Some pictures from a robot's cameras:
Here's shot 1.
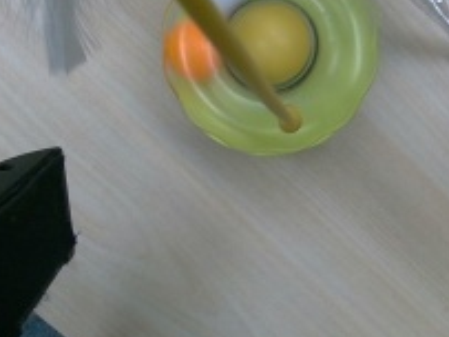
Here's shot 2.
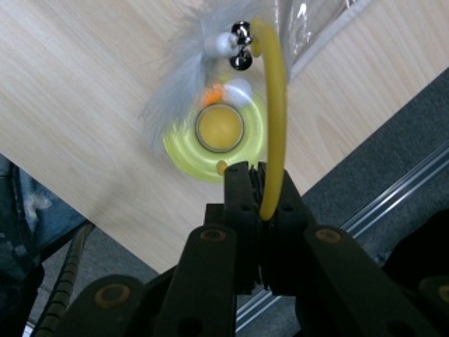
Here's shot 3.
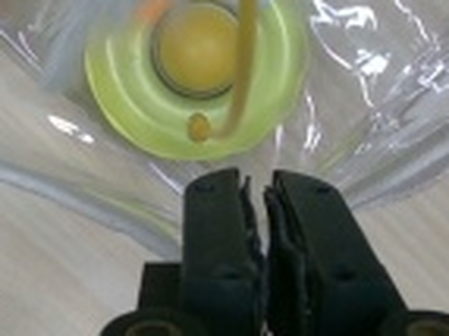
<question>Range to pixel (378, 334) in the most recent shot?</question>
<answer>I'd estimate 2.9 inches.</answer>
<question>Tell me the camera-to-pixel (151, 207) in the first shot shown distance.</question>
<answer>Roughly 9.8 inches from the viewpoint.</answer>
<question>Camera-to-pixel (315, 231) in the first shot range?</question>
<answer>Pixel (315, 231) in the first shot sits about 9.9 inches away.</answer>
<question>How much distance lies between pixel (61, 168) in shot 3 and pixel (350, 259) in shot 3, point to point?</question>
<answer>Approximately 9.5 inches.</answer>
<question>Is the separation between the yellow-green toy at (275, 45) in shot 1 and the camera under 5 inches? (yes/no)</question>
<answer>No.</answer>
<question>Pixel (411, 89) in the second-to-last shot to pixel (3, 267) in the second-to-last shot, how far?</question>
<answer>That's roughly 19.4 inches.</answer>
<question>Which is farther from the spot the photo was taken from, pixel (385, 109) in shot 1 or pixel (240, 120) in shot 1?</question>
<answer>It's pixel (385, 109) in shot 1.</answer>
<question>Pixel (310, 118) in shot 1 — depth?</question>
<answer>7.3 inches or so.</answer>
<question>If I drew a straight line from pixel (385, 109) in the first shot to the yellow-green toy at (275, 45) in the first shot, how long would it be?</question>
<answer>3.7 inches or so.</answer>
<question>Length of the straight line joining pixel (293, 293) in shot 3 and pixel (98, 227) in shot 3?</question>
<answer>Around 9.5 inches, point to point.</answer>
